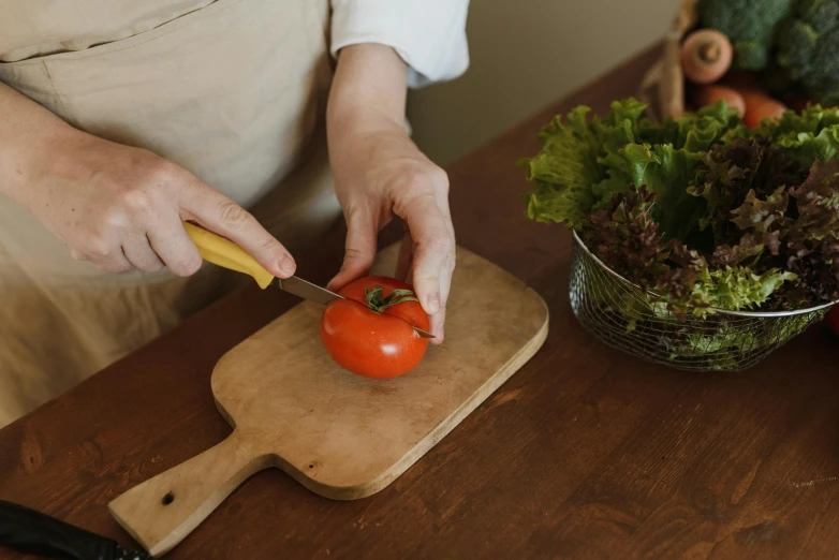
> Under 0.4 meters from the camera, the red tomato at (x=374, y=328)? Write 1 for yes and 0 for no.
0
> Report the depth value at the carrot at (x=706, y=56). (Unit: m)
0.825 meters
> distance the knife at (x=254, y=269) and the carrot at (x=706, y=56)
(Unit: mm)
423 millimeters
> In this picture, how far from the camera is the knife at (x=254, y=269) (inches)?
25.4 inches
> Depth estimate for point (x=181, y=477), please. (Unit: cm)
58.6 centimeters
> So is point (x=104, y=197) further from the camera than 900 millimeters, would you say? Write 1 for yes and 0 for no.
0
